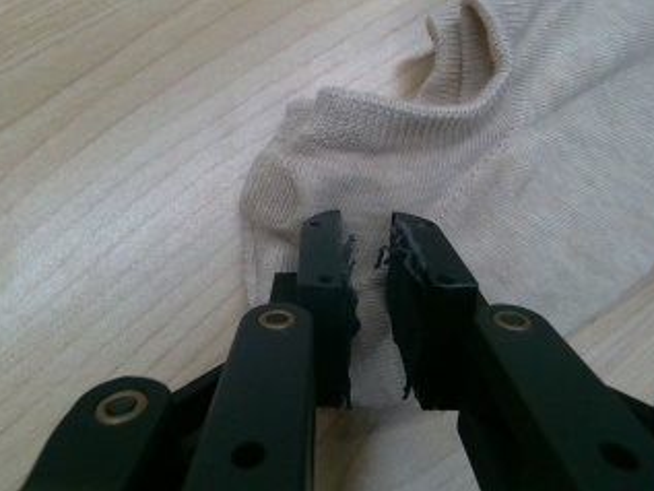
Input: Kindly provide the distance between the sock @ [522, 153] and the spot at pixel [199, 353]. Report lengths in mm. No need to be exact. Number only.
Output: 93
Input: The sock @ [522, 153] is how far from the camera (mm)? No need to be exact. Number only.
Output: 112
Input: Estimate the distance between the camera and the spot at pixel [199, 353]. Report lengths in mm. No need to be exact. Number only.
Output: 104
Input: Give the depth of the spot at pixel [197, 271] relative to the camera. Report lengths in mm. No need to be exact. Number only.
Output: 107
